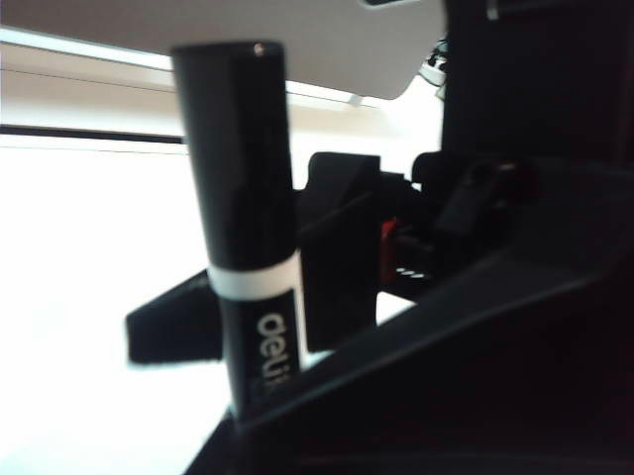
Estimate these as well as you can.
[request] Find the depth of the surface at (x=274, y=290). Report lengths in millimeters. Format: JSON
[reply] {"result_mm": 67}
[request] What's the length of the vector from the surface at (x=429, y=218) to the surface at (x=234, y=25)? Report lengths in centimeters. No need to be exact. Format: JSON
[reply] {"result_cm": 45}
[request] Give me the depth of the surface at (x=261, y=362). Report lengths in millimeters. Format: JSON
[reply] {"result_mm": 71}
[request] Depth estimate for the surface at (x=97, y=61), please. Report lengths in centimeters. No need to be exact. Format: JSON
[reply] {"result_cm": 46}
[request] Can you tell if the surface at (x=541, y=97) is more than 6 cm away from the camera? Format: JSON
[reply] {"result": true}
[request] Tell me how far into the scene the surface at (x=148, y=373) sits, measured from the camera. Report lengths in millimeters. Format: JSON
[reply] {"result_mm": 240}
